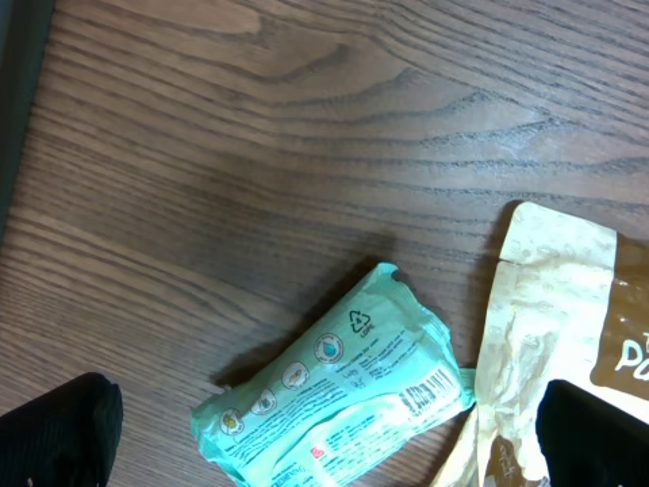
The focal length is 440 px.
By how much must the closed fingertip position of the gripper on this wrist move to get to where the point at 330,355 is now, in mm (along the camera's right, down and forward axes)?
(4, 13, 91)

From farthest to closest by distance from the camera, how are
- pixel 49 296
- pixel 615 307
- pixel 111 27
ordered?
pixel 49 296
pixel 111 27
pixel 615 307

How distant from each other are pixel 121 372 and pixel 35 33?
0.168 meters

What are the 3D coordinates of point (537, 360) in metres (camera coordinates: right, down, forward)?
(0.086, 0.047, 0.176)

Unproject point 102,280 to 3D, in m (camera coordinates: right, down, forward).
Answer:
(-0.113, 0.019, 0.223)

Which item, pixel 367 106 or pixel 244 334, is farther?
pixel 244 334

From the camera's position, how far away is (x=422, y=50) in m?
0.186

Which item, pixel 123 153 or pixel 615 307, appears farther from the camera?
pixel 123 153

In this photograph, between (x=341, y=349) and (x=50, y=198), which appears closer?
(x=341, y=349)

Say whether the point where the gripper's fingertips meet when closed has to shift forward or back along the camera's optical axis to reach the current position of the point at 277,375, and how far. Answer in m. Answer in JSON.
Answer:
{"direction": "forward", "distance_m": 0.095}

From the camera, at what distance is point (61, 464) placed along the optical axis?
80 millimetres

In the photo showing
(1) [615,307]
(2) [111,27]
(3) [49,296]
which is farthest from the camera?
(3) [49,296]

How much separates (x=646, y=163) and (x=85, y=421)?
221 mm

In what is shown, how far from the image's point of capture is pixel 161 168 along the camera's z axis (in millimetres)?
208

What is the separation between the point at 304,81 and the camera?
194 millimetres

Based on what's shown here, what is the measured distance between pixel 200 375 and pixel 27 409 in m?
0.161

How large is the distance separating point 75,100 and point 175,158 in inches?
2.16

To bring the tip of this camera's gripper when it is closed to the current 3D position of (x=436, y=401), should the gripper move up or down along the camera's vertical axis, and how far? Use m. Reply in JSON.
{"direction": "down", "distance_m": 0.037}

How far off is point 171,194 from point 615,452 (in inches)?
7.60

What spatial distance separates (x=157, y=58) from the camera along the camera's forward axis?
0.198 metres

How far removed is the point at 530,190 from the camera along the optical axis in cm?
19.3

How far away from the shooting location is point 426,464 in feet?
0.740

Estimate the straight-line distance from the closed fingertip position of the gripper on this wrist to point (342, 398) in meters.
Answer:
0.106

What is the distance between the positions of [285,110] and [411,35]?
0.062 metres

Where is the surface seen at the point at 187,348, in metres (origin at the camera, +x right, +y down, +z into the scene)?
(-0.071, 0.054, 0.226)

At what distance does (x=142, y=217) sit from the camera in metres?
0.214

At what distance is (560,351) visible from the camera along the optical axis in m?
0.173
